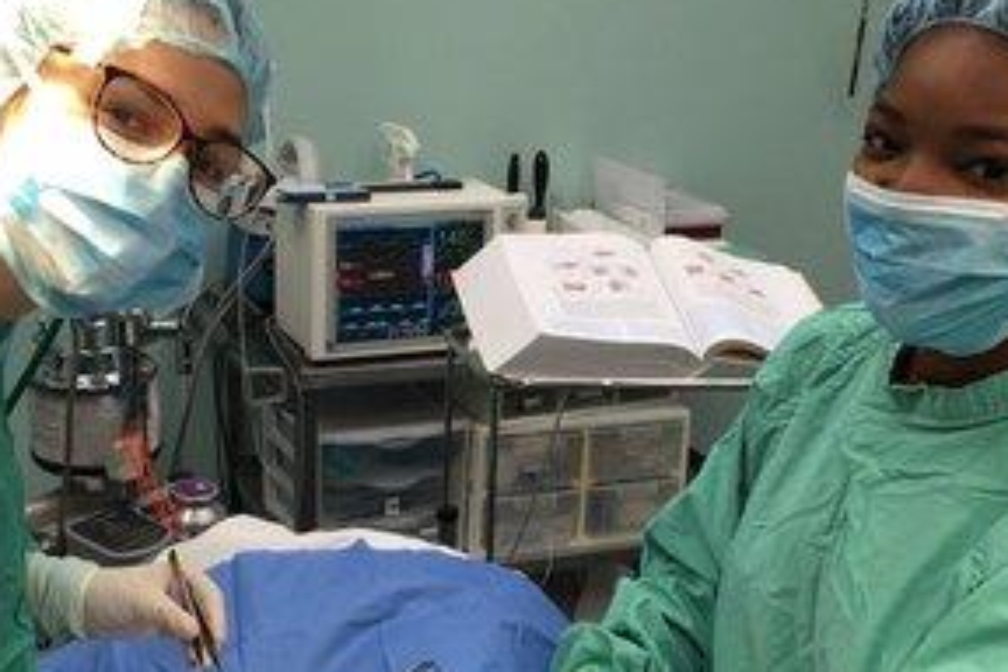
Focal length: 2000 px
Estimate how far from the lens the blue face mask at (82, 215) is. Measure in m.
1.30 metres

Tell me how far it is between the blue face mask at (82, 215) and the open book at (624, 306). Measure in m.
0.81 metres

